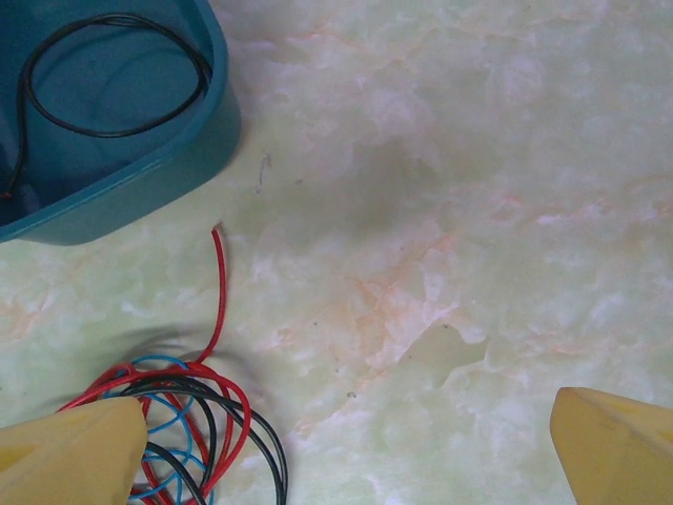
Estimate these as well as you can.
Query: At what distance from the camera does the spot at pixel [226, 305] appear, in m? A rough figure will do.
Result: 0.23
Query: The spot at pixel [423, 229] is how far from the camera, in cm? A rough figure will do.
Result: 23
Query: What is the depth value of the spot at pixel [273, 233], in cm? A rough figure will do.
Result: 23
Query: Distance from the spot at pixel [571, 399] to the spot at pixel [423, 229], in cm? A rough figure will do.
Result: 15
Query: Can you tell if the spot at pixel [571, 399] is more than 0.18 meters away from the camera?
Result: no
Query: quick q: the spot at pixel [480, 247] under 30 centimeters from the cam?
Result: yes
